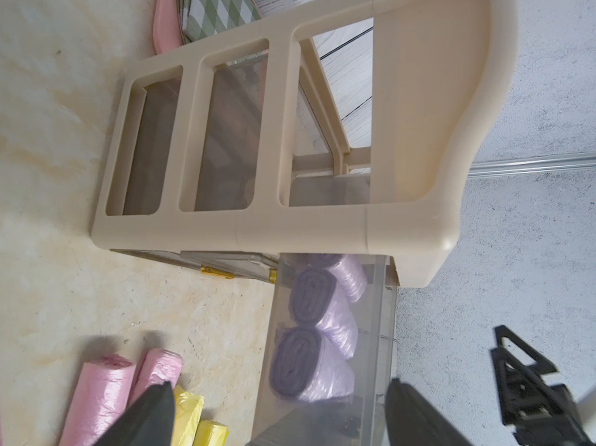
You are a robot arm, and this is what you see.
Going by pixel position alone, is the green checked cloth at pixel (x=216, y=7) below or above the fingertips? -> above
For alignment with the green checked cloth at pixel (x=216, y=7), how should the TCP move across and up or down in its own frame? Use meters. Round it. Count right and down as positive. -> [-0.07, -0.15]
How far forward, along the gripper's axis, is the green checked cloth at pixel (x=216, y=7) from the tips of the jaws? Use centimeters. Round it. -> 38
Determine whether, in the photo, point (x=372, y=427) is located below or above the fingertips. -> below
